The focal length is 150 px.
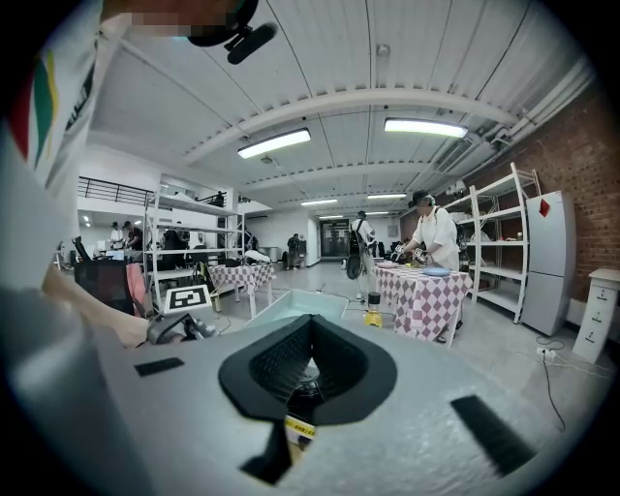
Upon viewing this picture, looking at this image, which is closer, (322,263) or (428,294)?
(428,294)

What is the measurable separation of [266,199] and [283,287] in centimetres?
330.6

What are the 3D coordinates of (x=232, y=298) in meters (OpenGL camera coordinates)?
(-1.577, -1.109, -2.574)

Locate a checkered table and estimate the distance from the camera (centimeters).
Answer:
(416, 292), 85.7 centimeters

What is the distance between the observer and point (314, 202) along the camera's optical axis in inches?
185.63

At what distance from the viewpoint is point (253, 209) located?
217.89 inches

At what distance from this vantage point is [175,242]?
2.409 meters

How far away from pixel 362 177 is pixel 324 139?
6.063ft

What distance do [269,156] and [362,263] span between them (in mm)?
2850

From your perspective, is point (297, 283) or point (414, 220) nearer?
point (297, 283)

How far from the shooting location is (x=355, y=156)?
108.64 inches

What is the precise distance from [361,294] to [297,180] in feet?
10.138

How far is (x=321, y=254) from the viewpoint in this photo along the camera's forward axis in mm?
5927

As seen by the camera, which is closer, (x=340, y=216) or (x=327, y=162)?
(x=327, y=162)

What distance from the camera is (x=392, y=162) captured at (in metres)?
2.843

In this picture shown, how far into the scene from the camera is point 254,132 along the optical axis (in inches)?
76.33

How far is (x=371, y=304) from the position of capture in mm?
380

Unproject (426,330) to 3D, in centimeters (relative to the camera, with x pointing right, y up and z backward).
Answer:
(88.1, -67.2, -83.8)

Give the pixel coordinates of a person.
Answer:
[433, 232]
